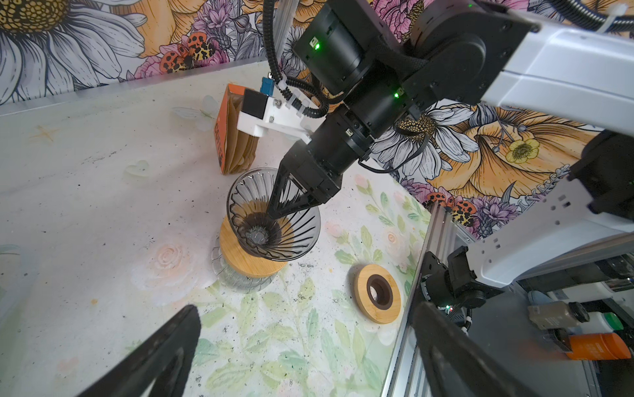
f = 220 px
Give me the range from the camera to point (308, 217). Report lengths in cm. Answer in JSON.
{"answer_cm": 28.0}
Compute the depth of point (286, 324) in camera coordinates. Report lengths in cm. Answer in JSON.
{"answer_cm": 35.6}
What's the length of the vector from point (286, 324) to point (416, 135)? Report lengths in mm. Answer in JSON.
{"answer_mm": 597}
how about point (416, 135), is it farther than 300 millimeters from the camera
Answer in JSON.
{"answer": true}
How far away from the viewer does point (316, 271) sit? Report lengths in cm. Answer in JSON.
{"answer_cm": 42.4}
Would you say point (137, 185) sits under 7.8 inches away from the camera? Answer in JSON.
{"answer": false}
